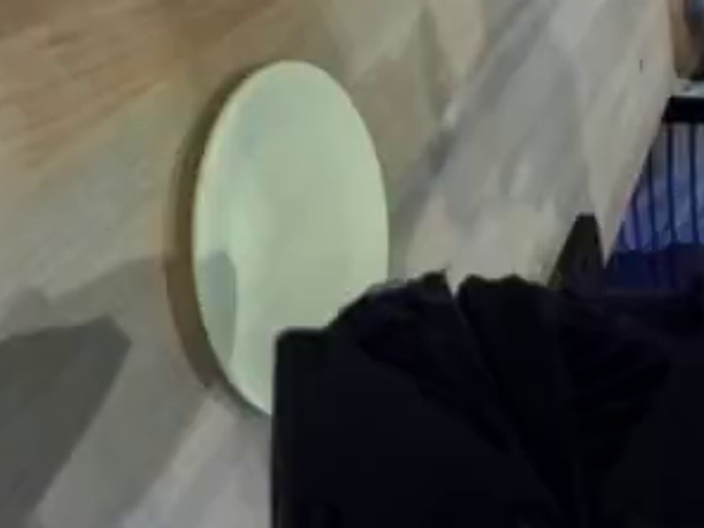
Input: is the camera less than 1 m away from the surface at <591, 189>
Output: yes
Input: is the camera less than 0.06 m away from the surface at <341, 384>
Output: no
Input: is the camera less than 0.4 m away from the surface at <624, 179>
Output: no
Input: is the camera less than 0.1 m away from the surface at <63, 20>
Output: no
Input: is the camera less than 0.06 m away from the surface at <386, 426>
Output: no
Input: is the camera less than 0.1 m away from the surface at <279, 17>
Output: no
